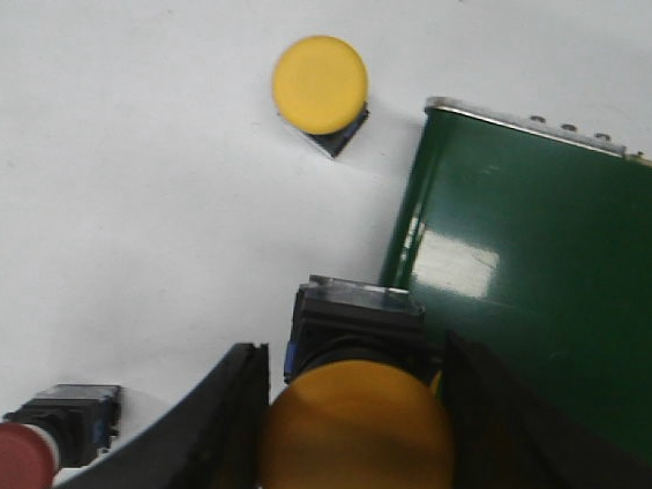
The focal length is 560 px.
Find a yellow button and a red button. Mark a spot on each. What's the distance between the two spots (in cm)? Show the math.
Yellow button: pixel (321, 81), depth ~ 22.5 cm
Red button: pixel (19, 458), depth ~ 22.4 cm
Difference across the image ~ 19.0 cm
Depth difference = 22.5 - 22.4 = 0.1 cm
Distance = sqrt(difference across the image**2 + depth difference**2) = sqrt(19.0**2 + 0.1**2) = 19.0 cm
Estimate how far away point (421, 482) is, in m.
0.11
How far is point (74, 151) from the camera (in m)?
0.30
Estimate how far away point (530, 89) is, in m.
0.30
